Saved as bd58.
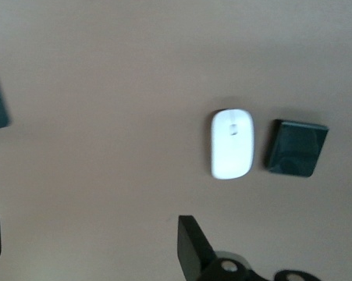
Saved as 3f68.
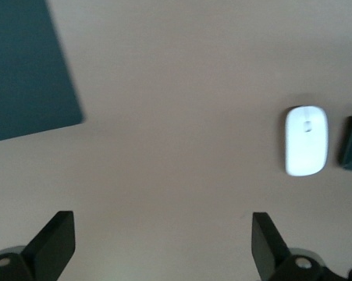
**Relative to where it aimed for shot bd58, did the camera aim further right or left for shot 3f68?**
left

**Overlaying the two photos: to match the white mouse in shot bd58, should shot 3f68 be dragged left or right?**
left

